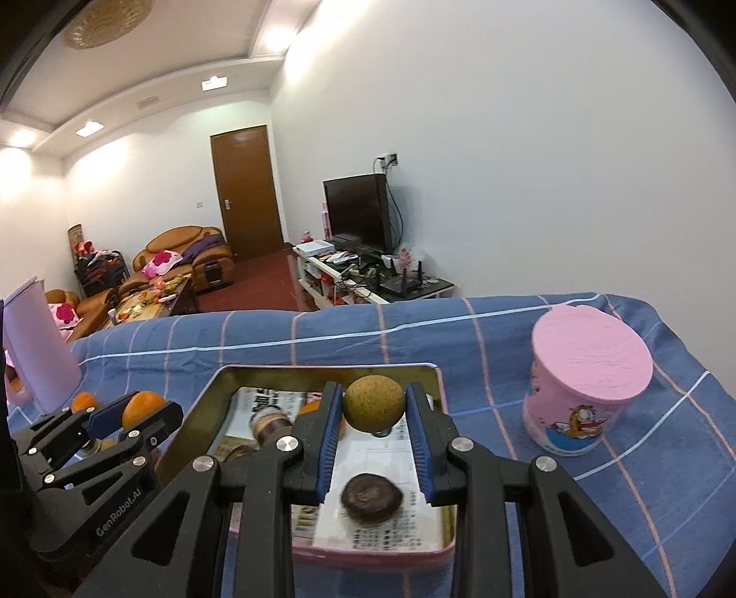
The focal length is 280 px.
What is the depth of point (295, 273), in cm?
317.4
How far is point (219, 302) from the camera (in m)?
2.644
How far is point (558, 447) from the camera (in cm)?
16.3
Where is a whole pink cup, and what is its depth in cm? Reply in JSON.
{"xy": [589, 386], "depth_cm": 12.9}
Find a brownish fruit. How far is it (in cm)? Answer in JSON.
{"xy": [374, 402], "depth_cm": 10.9}
